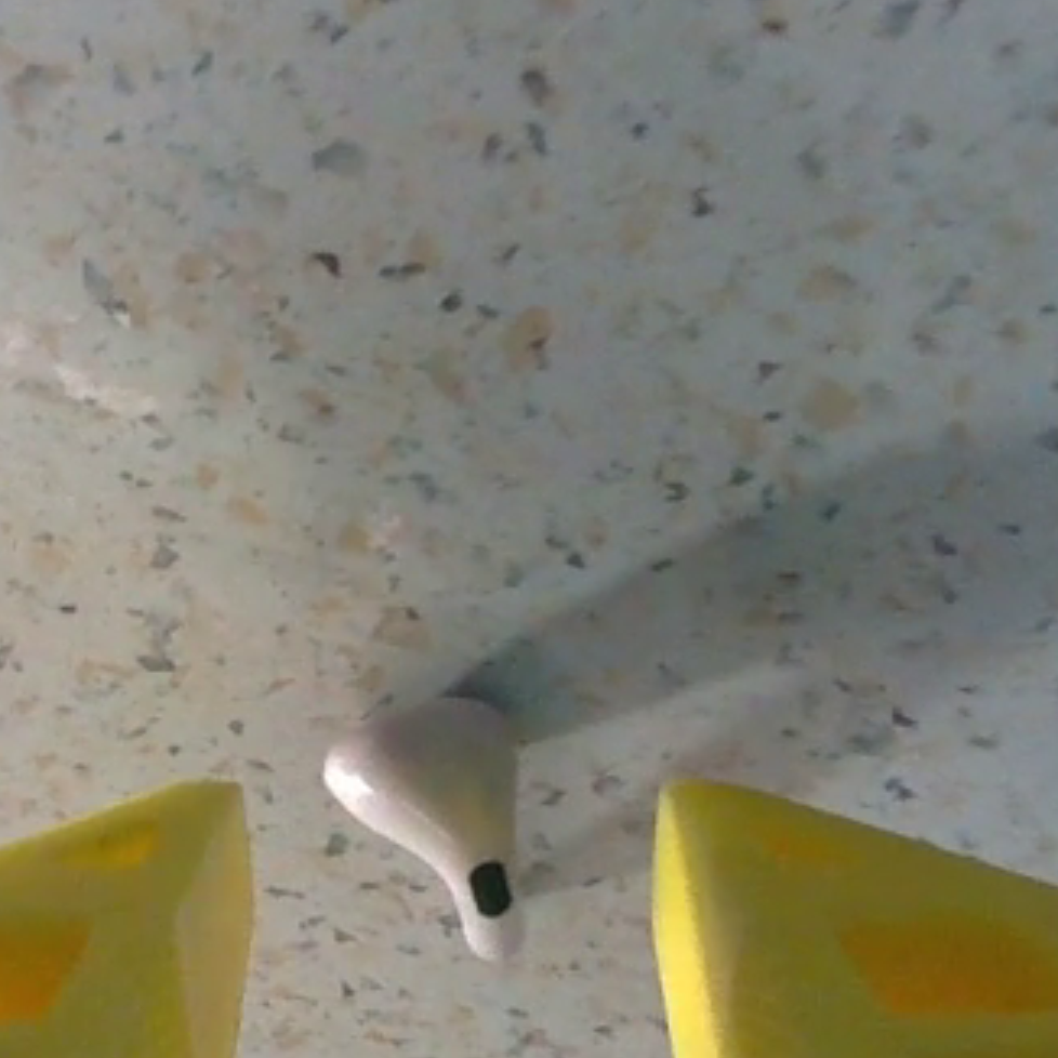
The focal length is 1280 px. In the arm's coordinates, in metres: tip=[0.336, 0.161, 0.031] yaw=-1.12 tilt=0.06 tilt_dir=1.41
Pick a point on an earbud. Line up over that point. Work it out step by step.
Earbud: pixel (430, 777)
Going straight down, the gripper lands at: (457, 667)
Gap right in the image ≈ -0.003 m
Gap up in the image ≈ -0.005 m
Image right, in the arm's axes = (cos(yaw), sin(yaw)) = (cos(-1.12), sin(-1.12)) = (0.436, -0.900)
Image up, in the arm's axes = (-sin(yaw), cos(yaw)) = (0.900, 0.436)
Move = gap right × image right + gap up × image up = -0.003 × (0.436, -0.900) + (-0.005) × (0.900, 0.436) = (-0.006, 0.001) m
New position = tip + move = (0.336, 0.161) + (-0.006, 0.001) = (0.330, 0.162) m
Length of the move = √((-0.006)² + 0.001²) = 0.006 m
Already lined up (within 0.02 m)? 0.006 < 0.02, so yes
